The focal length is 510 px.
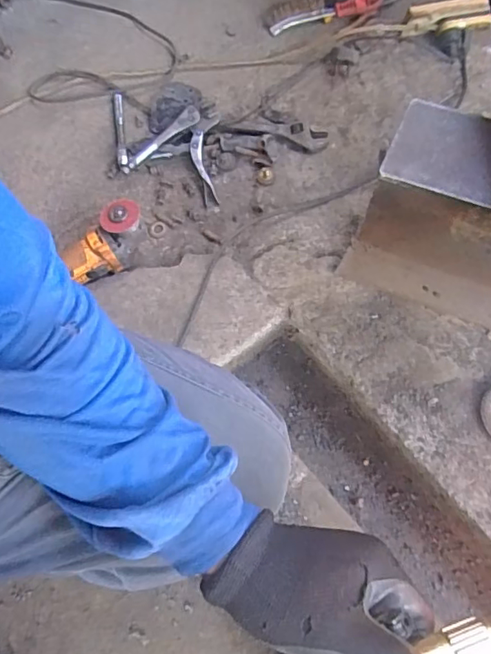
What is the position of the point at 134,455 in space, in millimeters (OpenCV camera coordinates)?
(-67, 78, 316)

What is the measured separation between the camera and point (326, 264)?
0.805 metres

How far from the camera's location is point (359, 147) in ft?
2.983

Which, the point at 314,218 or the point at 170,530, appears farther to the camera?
the point at 314,218

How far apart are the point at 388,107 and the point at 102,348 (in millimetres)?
831

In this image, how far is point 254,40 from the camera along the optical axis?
3.455 ft

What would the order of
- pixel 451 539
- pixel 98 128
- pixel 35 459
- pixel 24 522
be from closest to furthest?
pixel 35 459 → pixel 24 522 → pixel 451 539 → pixel 98 128

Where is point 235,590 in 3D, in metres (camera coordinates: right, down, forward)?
(-0.005, 0.156, 0.304)

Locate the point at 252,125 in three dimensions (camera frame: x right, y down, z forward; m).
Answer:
(0.015, -0.377, 0.942)

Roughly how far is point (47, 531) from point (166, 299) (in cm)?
46.4

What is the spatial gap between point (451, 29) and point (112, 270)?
0.809 meters

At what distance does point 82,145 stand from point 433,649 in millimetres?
941

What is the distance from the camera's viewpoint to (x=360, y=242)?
794 millimetres

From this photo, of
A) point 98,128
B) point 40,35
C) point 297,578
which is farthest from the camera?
point 40,35

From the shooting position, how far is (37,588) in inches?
30.07

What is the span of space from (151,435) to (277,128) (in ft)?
2.473

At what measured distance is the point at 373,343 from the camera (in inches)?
29.07

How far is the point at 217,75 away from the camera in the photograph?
100.6cm

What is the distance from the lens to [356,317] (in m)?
0.761

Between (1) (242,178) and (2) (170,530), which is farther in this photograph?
(1) (242,178)

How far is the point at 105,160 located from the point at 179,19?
382 millimetres

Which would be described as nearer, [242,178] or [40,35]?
[242,178]

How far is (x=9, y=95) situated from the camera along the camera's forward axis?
1.043m
